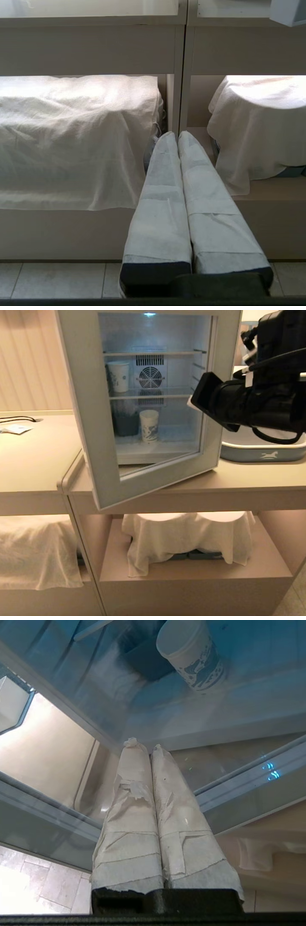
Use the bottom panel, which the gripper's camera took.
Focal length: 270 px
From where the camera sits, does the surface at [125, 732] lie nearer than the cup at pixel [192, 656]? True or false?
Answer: False.
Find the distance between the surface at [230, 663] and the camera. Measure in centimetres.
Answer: 40.5
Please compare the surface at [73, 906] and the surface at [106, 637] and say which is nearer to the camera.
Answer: surface at [106, 637]
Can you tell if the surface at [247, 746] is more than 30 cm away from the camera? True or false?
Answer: True.
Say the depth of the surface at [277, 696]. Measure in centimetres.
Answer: 34.1
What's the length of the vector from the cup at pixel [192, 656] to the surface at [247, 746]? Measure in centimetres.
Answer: 14.0
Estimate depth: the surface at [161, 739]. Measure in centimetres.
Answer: 42.5
